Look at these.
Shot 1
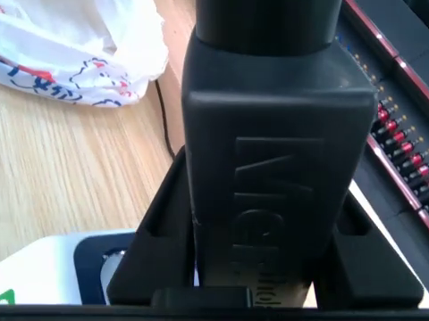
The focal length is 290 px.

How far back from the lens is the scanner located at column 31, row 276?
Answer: about 0.138 meters
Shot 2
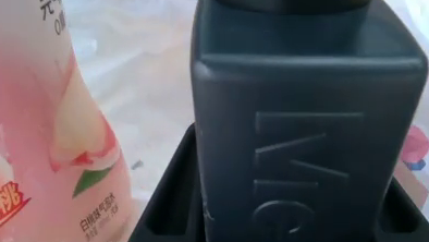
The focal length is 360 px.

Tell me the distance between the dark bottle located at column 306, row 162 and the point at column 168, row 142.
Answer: about 0.149 meters
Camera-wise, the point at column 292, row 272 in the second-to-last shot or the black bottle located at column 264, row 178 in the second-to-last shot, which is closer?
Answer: the black bottle located at column 264, row 178 in the second-to-last shot
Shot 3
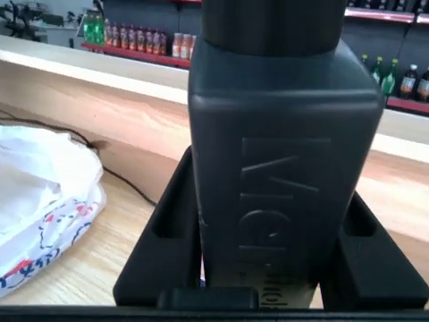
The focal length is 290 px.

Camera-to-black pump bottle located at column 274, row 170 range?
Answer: about 0.060 meters
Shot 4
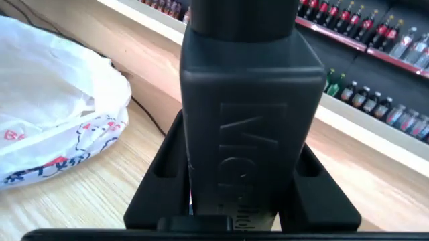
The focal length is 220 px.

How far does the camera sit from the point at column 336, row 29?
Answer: about 1.684 meters
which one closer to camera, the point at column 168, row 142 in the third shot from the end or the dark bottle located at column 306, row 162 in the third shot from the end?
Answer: the dark bottle located at column 306, row 162 in the third shot from the end
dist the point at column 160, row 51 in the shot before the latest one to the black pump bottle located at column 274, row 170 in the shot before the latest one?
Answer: about 2.259 meters
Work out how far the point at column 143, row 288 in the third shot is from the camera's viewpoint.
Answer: about 0.067 meters
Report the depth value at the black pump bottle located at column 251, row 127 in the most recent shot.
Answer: about 0.060 meters
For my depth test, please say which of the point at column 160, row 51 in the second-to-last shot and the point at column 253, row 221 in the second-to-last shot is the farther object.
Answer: the point at column 160, row 51 in the second-to-last shot
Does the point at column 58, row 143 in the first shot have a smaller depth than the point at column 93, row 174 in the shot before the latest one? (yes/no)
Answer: yes
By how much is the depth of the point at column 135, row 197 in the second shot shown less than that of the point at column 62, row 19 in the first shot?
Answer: 0.182 meters
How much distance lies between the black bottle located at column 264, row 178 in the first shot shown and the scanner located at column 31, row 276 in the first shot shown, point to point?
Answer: about 0.132 meters
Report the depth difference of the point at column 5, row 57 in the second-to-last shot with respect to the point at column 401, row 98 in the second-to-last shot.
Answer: about -0.923 meters
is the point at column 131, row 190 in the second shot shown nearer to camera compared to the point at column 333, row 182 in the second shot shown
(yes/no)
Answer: no
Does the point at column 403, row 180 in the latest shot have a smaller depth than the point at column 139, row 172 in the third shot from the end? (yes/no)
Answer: no
